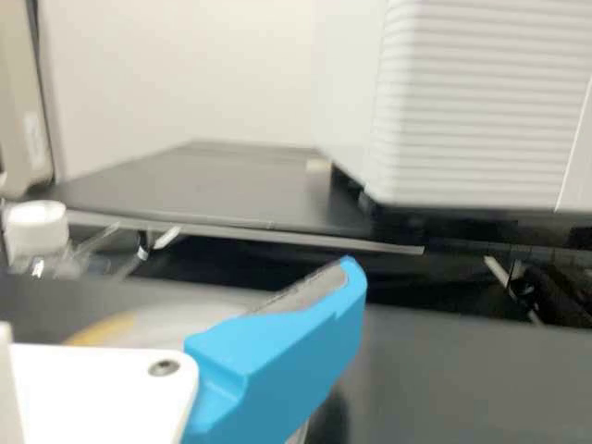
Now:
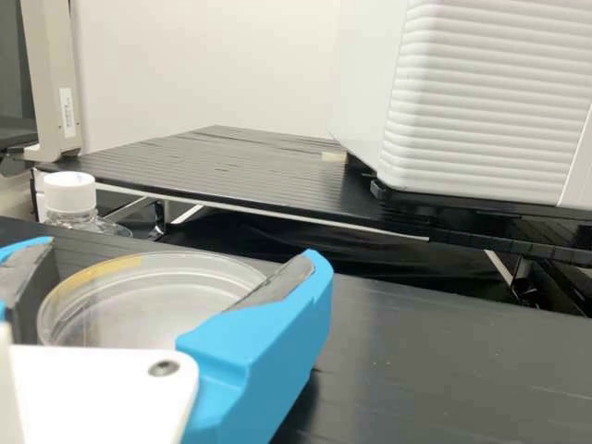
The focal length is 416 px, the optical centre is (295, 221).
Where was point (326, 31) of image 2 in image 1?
[302, 39]
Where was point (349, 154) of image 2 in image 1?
[334, 164]
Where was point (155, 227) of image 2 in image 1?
[139, 249]
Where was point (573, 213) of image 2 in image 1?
[572, 214]
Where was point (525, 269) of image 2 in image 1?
[521, 268]
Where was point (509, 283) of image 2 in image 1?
[505, 284]
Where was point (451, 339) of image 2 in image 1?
[463, 373]
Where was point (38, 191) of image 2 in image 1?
[7, 226]
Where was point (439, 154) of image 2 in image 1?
[430, 163]
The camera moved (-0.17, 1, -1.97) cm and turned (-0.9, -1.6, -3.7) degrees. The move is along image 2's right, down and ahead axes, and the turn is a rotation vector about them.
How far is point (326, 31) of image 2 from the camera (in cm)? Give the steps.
Same point in image 1: (302, 39)
Lens distortion: small
Without the rotation = (302, 39) rotated by (0.9, 1.6, 3.7) degrees = (326, 32)
Shift in y = 32 - 31 = 1 px, too small to triangulate
Depth by eye ≈ 103.2 cm
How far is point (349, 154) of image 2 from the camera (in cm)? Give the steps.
Same point in image 1: (334, 164)
Lens distortion: small
Without the rotation = (334, 164) rotated by (0.9, 1.6, 3.7) degrees = (350, 160)
Shift in y = 160 - 154 = 6 px, too small to triangulate
Depth by eye ≈ 64.4 cm
